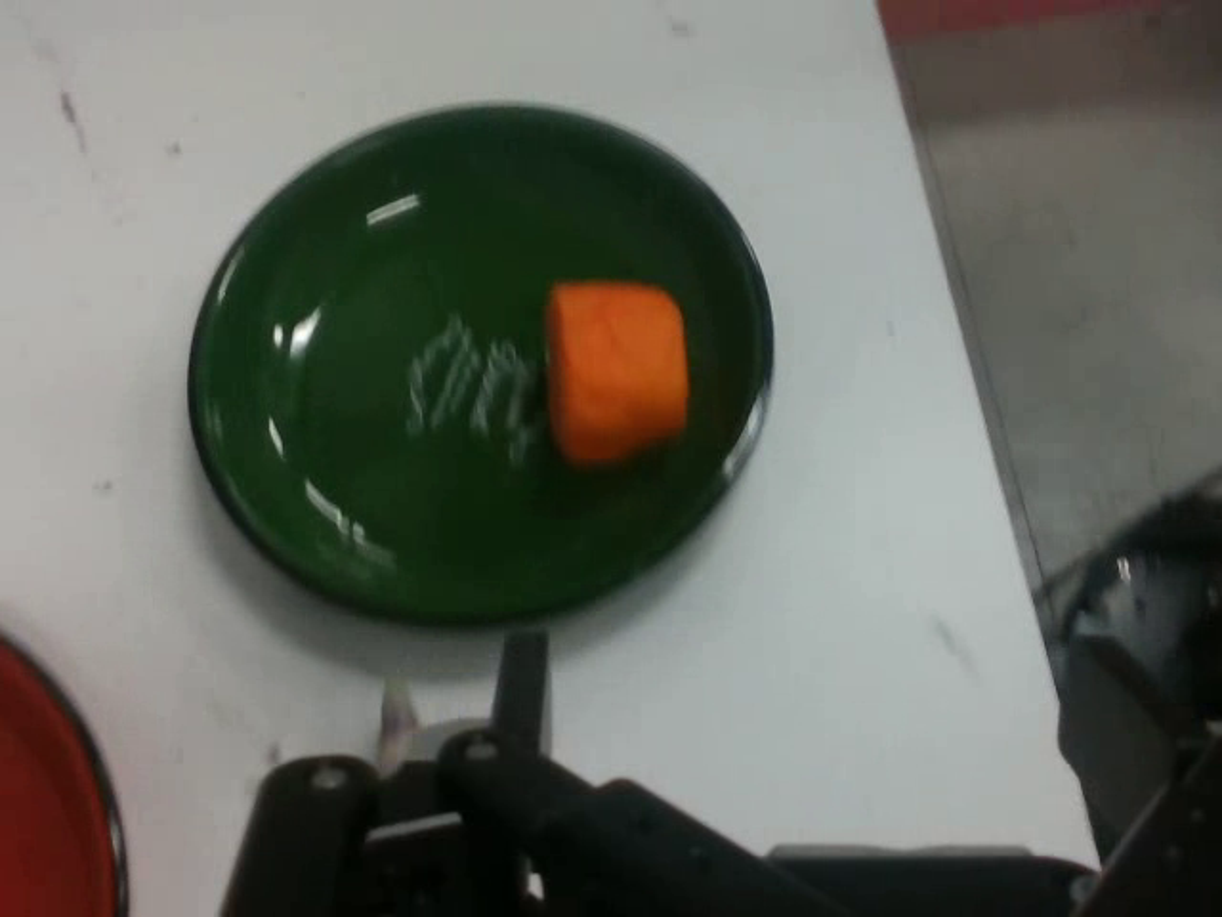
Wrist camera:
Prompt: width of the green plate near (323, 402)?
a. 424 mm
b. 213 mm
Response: b. 213 mm

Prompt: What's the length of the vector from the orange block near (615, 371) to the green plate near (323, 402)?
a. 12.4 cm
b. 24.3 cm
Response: a. 12.4 cm

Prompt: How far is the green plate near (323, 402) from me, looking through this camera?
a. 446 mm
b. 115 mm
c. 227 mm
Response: a. 446 mm

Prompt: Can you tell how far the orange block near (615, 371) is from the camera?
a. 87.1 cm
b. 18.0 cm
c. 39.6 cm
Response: c. 39.6 cm

